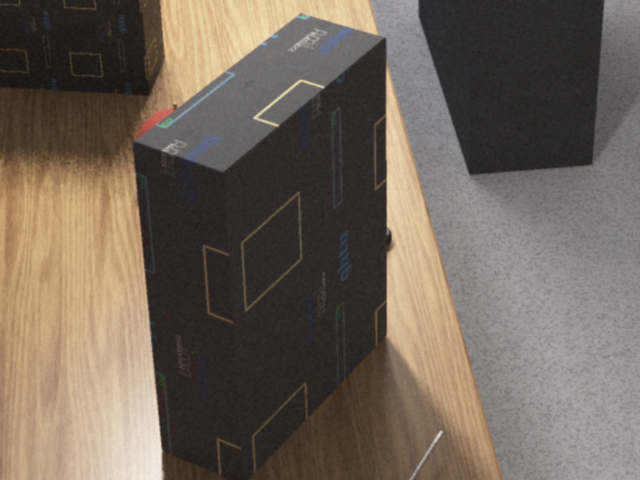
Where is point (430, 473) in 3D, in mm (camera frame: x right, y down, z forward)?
(64, 134, 1086)

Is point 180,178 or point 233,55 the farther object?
point 233,55

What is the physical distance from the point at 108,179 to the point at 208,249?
365 millimetres

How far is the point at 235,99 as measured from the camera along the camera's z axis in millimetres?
1013

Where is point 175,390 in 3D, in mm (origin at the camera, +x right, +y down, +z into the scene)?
(-82, 85, 1069)

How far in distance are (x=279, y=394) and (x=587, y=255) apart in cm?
169.5

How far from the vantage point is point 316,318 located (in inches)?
43.15

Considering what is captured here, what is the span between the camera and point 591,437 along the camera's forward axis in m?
2.41

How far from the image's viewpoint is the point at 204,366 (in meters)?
1.04

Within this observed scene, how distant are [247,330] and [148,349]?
6.75 inches

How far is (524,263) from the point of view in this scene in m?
2.72

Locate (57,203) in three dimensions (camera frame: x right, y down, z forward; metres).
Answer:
(-0.183, -0.025, 1.318)

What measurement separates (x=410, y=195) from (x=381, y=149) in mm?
217

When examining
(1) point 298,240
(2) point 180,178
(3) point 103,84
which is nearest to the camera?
(2) point 180,178

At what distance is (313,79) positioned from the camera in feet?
3.37

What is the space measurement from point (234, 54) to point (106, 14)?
126 mm

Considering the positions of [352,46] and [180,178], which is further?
[352,46]

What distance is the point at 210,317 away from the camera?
1019 millimetres

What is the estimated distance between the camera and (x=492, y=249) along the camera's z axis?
2.75m

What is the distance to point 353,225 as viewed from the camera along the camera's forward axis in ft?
3.61

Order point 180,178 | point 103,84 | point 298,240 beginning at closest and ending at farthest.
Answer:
point 180,178 < point 298,240 < point 103,84

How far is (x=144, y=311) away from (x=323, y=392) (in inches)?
5.83
